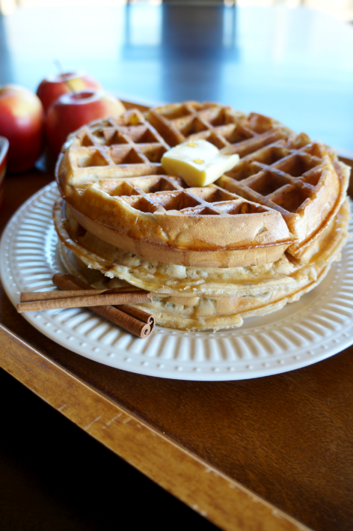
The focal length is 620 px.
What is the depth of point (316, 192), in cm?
37.1
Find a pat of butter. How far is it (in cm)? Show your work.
Position in the image: (197, 162)
Edges: (161, 161), (237, 163)
Size in pixels = sqrt((237 - 161)**2 + (163 - 161)**2) = 76 px
Actual size ~ 4.8 cm
Distance from the camera = focal length * actual size / size in pixels = 620 * 4.8 / 76 = 39.2 cm
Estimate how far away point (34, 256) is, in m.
0.408
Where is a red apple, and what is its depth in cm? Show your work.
Position in the image: (79, 113)
Edges: (46, 130), (113, 96)
Size in pixels = sqrt((113 - 46)**2 + (130 - 96)**2) = 75 px
Actual size ~ 6.6 cm
Distance from the camera = focal length * actual size / size in pixels = 620 * 6.6 / 75 = 54.6 cm
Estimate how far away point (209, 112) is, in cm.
47.9
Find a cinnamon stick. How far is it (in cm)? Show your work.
Position in the image: (84, 301)
Edges: (17, 307), (151, 295)
Size in pixels = sqrt((151 - 17)**2 + (307 - 295)**2) = 135 px
Actual size ~ 7.7 cm
Distance from the camera = focal length * actual size / size in pixels = 620 * 7.7 / 135 = 35.4 cm
